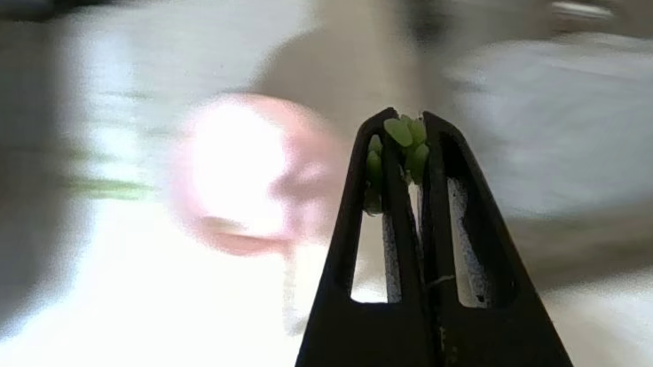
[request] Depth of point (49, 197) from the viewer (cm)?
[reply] About 48.5 centimetres
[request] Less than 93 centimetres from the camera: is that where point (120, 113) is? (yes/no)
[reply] Yes
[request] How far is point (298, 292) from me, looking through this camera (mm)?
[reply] About 460 millimetres
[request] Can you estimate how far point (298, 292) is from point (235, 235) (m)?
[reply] About 0.069 metres
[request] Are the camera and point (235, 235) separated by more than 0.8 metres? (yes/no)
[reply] No
